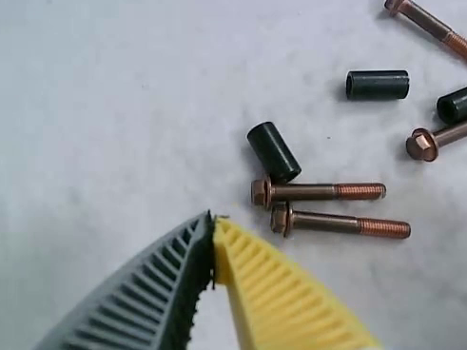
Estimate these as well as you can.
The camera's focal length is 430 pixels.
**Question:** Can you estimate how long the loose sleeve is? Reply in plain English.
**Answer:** Probably 0.036 meters.

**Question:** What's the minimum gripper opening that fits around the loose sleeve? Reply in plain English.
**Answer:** I'd estimate 0.017 meters.

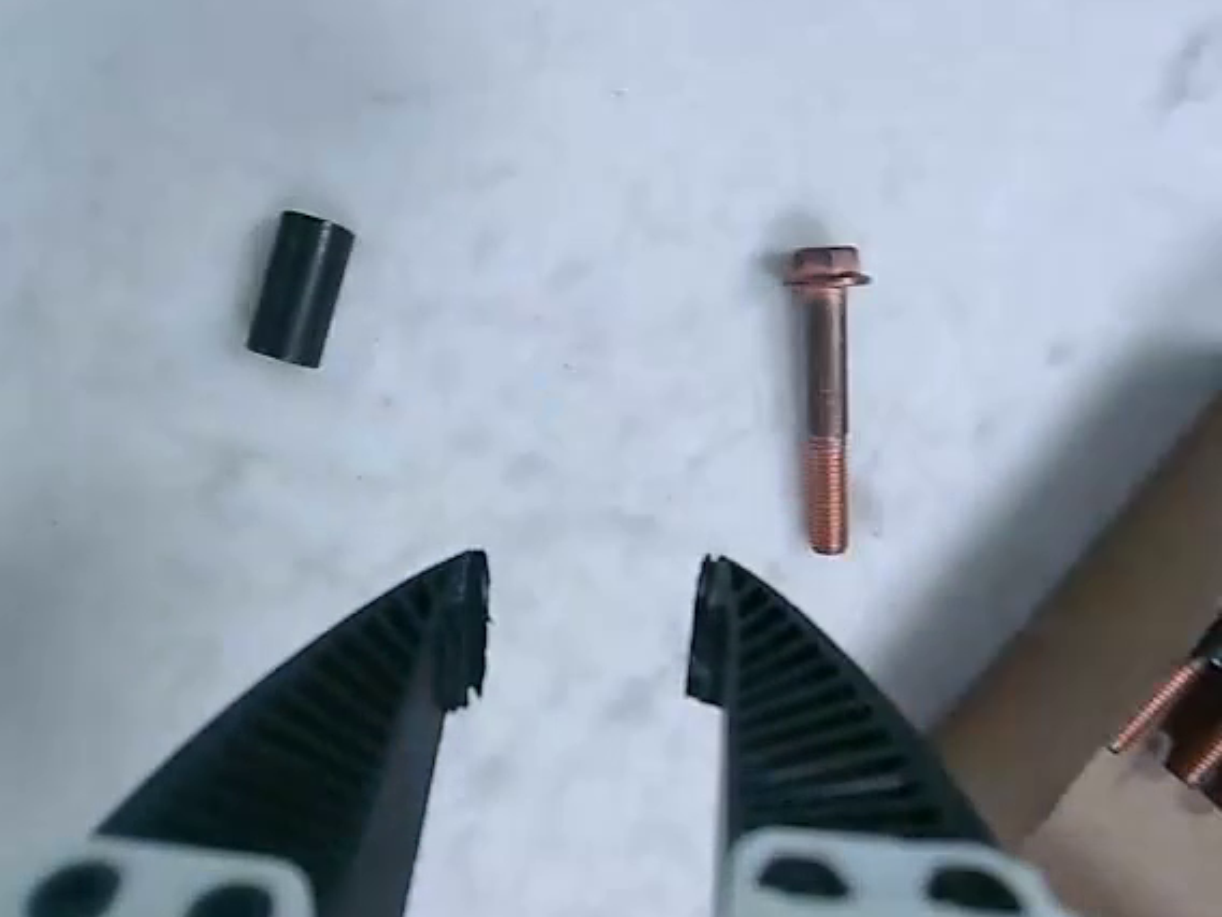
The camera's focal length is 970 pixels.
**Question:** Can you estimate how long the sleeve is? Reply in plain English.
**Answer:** Probably 0.032 meters.

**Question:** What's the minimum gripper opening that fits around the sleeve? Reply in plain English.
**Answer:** I'd estimate 0.016 meters.

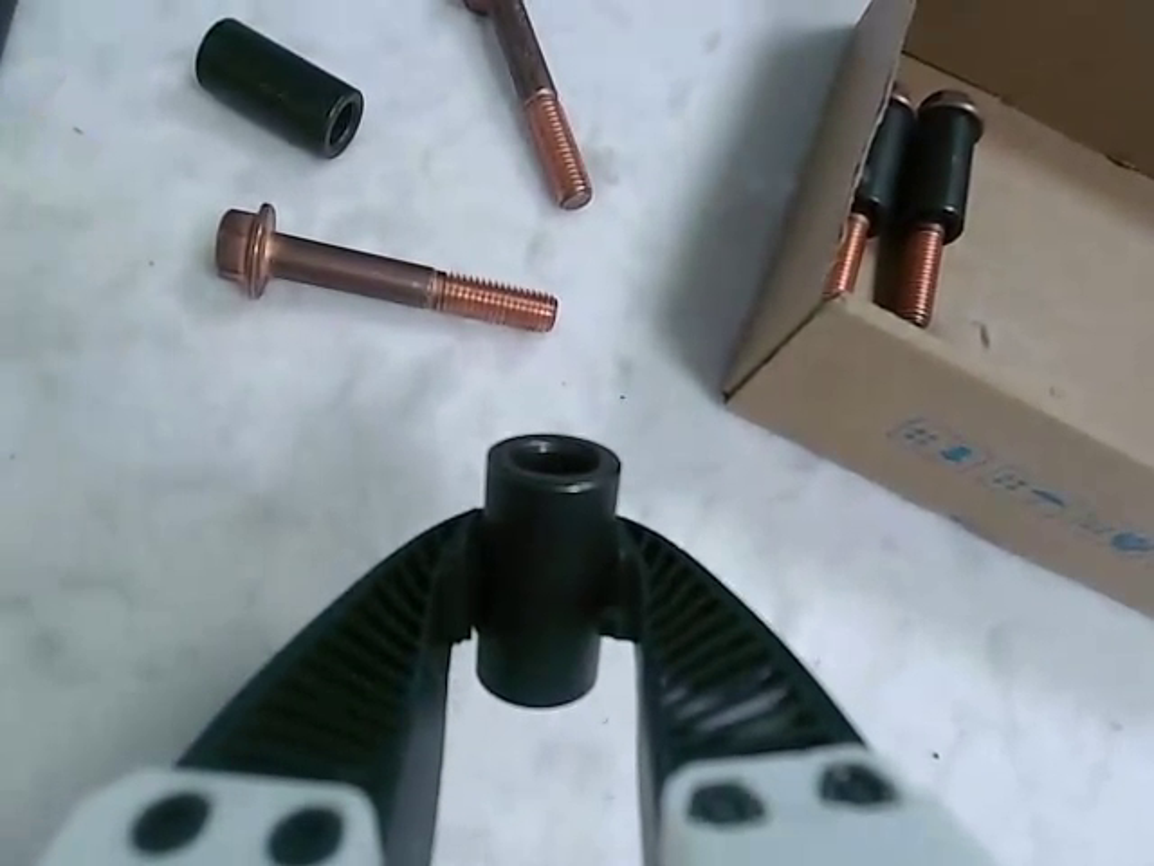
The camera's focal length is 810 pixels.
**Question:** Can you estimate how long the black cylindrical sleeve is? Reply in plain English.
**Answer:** Probably 0.042 meters.

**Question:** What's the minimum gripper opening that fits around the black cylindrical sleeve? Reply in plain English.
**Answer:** I'd estimate 0.019 meters.

